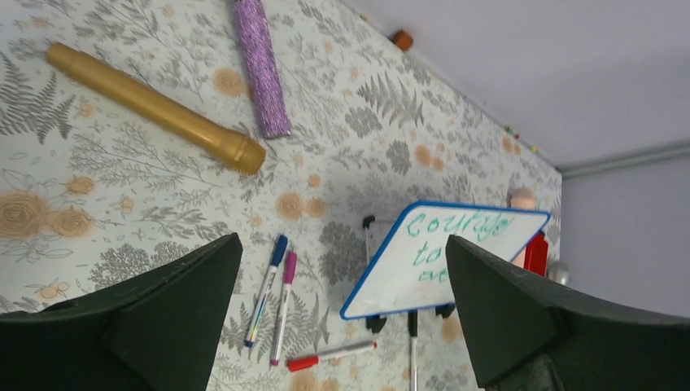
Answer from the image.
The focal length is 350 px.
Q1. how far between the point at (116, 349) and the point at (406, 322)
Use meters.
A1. approx. 0.542 m

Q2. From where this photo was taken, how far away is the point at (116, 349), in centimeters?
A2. approx. 7.1 cm

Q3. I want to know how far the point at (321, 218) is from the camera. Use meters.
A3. approx. 0.509 m

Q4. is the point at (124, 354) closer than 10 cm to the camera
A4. yes

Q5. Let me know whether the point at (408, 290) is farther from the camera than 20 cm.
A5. yes

